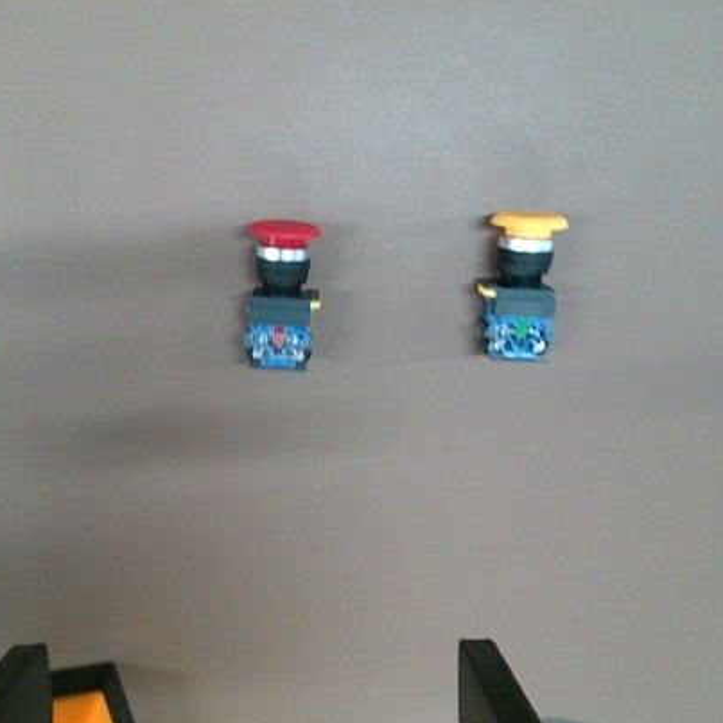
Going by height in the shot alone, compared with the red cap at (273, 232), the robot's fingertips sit lower.
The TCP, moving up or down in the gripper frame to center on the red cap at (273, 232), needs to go 12 centimetres up.
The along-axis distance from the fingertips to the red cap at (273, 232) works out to 21 centimetres.
